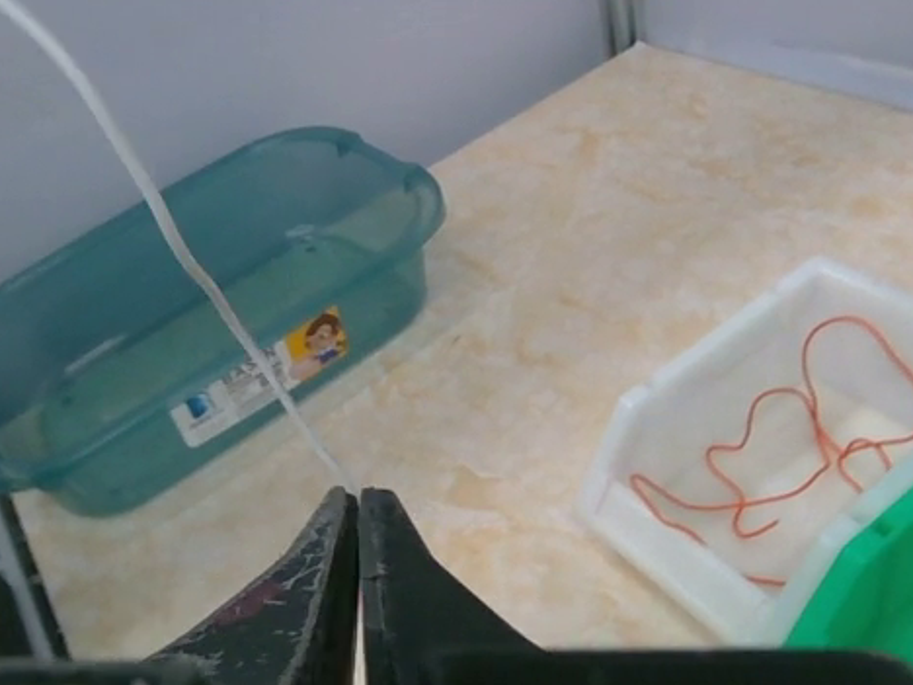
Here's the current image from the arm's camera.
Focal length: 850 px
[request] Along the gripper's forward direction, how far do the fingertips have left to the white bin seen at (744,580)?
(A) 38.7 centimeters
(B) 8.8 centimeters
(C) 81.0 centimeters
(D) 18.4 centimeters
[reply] B
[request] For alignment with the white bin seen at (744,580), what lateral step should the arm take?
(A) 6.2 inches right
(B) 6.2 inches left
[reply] A
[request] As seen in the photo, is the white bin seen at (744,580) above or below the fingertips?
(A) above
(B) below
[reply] B
